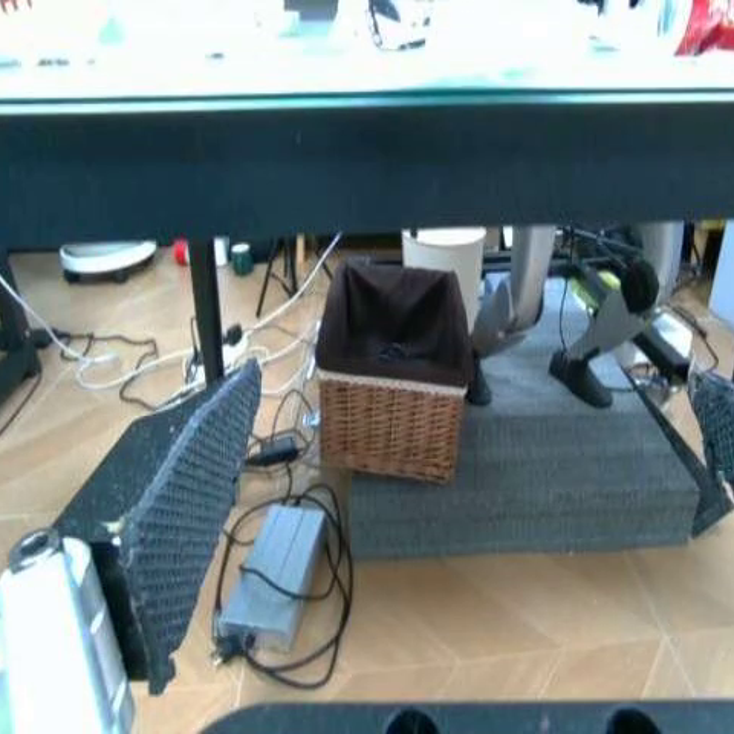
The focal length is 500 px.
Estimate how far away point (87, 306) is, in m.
2.054
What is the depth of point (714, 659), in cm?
92.6
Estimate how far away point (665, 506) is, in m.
1.092
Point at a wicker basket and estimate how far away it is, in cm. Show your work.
Pixel: (383, 427)
Edge pixels: (322, 419), (457, 436)
Size in the image = √((457 - 322)² + (436 - 419)²) = 136 px
Actual size ≈ 28.7 cm
Depth = focal length × actual size / size in the image = 500 × 28.7 / 136 = 105.5 cm
